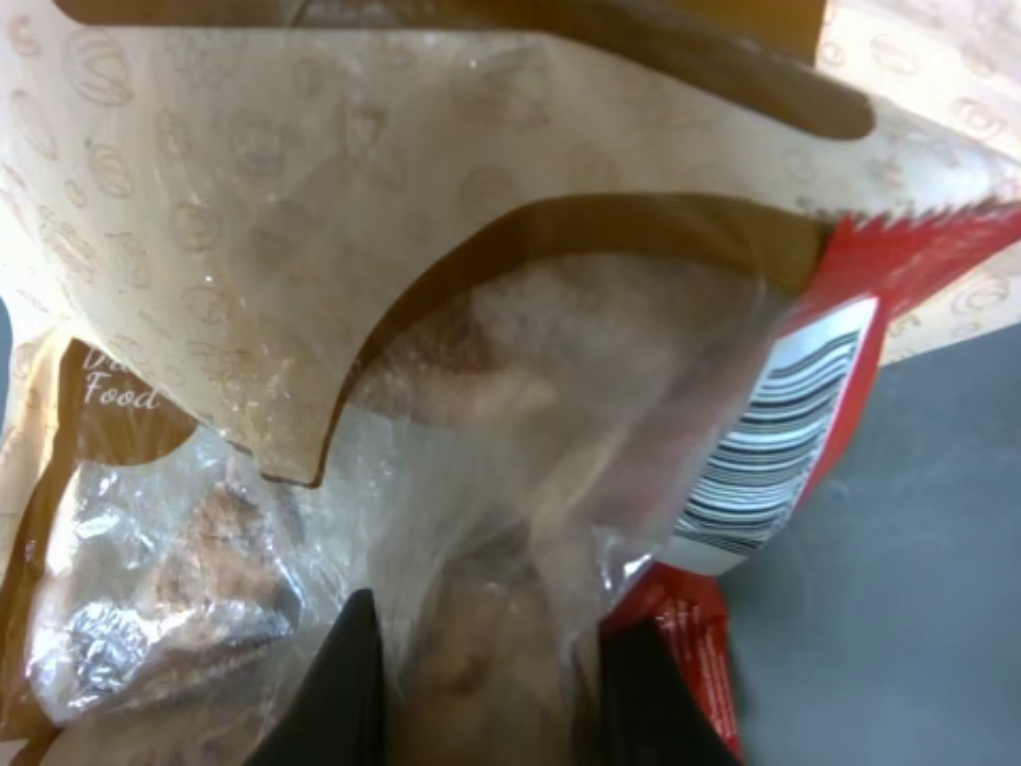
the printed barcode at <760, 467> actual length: 3.5 cm
